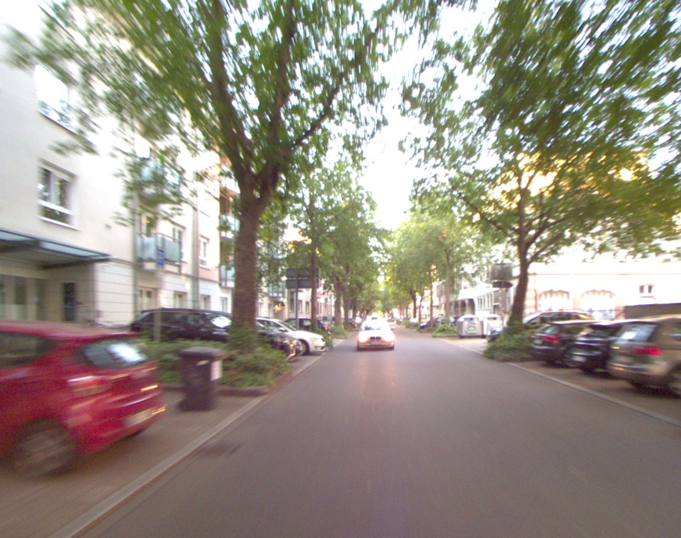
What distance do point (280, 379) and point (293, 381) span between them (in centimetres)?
118

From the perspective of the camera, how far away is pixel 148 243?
17.2 metres

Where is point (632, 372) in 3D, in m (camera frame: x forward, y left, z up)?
(8.09, -5.74, -2.01)

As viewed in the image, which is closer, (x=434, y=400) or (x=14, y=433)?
(x=14, y=433)

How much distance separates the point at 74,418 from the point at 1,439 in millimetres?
636

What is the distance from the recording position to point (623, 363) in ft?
27.6

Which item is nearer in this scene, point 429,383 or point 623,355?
point 623,355

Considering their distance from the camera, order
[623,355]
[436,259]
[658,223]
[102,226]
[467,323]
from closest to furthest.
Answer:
[623,355] < [658,223] < [102,226] < [467,323] < [436,259]

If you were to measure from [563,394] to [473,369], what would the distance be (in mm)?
4374

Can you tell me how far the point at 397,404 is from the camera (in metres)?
8.12

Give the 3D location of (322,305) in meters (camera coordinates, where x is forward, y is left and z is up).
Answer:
(73.01, 2.49, -6.28)

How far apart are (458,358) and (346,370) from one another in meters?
5.41

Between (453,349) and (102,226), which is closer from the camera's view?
(102,226)

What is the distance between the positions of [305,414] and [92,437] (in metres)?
3.85

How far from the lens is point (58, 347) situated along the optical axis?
15.6 feet

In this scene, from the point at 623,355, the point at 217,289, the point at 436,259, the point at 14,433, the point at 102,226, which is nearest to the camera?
the point at 14,433

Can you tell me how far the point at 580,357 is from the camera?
10.8 m

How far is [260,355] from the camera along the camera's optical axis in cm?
946

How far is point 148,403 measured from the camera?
5.51 m

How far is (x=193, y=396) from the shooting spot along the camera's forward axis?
734cm

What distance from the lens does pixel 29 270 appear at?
1387 cm

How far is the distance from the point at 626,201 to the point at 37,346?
34.9 ft

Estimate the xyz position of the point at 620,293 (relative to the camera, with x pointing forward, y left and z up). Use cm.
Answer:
(3088, -2055, -177)
